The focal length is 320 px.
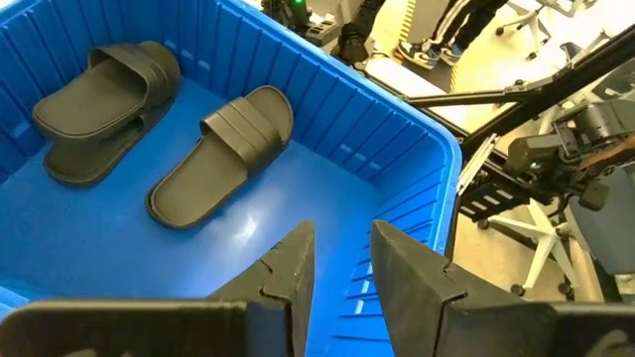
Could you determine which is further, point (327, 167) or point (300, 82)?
point (327, 167)

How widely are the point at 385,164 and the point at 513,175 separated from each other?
422mm

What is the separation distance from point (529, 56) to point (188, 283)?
11.149ft

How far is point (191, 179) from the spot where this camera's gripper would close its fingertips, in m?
0.395

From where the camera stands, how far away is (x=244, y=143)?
0.447 metres

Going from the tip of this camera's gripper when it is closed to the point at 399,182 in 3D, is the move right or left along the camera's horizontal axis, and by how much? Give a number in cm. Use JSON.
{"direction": "right", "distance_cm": 13.3}

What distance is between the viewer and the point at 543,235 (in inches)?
68.02

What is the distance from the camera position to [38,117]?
1.222 feet

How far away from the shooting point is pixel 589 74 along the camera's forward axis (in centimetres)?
52.4

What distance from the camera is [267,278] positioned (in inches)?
2.59

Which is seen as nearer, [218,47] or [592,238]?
[218,47]

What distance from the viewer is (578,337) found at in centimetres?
3.6

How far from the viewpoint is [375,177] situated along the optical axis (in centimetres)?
62.1

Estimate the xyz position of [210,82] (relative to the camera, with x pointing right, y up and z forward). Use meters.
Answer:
(-0.196, 0.177, 0.576)

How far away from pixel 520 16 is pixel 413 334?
3.654 meters

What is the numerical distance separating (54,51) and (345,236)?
19.56 inches

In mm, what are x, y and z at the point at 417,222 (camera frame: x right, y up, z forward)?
(140, -60, 462)

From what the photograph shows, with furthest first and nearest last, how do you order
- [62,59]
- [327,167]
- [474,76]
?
1. [474,76]
2. [327,167]
3. [62,59]

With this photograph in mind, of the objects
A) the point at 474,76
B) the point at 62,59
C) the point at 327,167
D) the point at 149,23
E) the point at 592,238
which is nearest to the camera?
the point at 62,59

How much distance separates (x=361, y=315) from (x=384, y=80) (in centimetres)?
48.8

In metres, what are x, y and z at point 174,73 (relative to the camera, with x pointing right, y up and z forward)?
(-0.234, 0.173, 0.514)

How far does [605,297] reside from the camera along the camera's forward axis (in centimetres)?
163.6

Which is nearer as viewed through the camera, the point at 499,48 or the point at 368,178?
the point at 368,178

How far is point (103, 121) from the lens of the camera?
41.4 cm

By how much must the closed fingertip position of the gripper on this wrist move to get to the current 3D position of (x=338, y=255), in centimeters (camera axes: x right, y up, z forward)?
(2.3, -11.1, 45.6)

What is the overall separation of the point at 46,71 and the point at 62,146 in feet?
0.338

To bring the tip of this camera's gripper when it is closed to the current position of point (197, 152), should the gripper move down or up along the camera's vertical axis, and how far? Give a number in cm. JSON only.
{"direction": "up", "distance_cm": 6.1}
